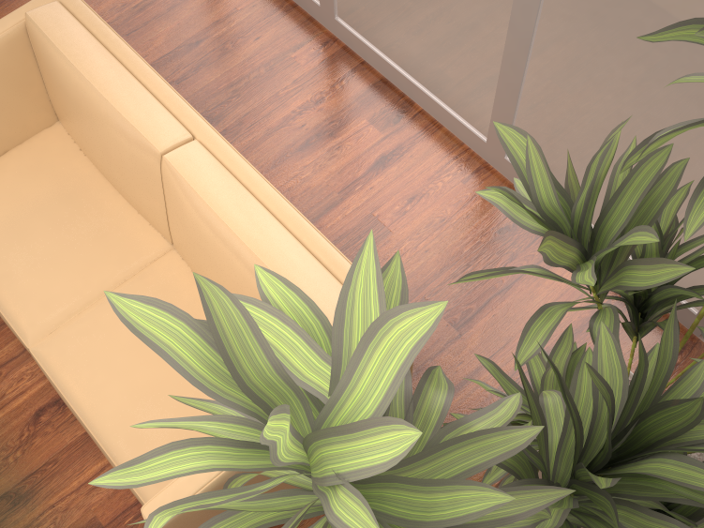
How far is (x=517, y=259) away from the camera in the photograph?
322 cm

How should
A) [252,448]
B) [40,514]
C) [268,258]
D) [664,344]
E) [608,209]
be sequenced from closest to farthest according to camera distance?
[252,448] < [664,344] < [608,209] < [268,258] < [40,514]

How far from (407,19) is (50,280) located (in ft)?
5.47

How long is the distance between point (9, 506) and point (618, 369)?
2.18 meters

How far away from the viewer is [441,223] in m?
3.31

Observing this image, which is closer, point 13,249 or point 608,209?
point 608,209

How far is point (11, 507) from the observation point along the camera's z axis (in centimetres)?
278

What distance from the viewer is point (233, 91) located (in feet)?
12.1

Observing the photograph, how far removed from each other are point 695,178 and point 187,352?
2.04 meters

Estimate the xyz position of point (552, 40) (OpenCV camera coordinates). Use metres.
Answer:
(0.63, -0.70, 2.71)

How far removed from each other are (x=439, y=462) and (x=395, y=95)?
2.78 m

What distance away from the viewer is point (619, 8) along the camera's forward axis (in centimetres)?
242

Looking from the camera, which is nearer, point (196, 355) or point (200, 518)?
point (196, 355)

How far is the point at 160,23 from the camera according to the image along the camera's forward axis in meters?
3.90

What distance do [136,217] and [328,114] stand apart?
1077mm

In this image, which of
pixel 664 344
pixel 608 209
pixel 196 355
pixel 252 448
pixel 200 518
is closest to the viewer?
pixel 196 355

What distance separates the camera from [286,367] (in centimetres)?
109

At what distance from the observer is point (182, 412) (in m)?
2.49

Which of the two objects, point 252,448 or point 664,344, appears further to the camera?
point 664,344

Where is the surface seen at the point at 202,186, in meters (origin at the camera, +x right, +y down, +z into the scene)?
(-0.44, -0.23, 2.41)

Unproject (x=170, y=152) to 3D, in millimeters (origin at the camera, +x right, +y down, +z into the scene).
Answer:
(-543, -332, 2478)

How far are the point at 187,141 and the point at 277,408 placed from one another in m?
1.86

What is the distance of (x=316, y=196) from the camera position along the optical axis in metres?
3.39
